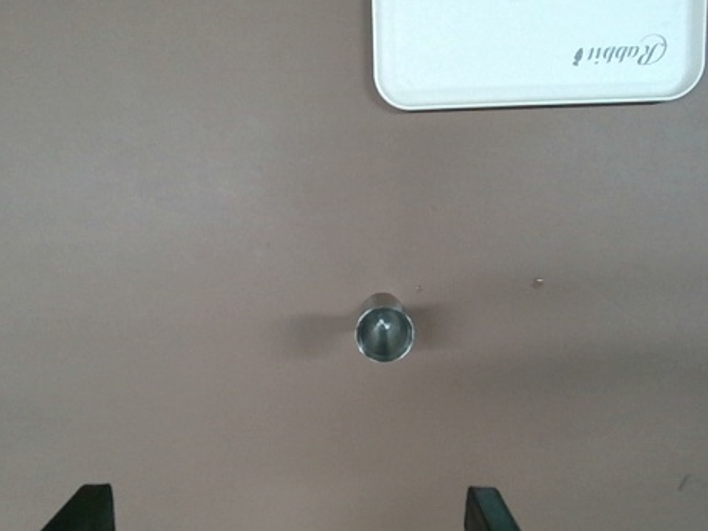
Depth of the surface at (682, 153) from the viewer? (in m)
0.598 m
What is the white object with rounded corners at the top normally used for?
It looks like a tray, which is normally used for holding or carrying things.
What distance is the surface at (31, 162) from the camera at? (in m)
0.586 m
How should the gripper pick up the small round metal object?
Close the fingers gently around its outer sides and lift it straight up, since it could slip or tip over.
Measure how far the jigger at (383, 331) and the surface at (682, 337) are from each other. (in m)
0.315 m
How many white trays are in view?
One
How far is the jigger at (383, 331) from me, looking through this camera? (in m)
0.531 m
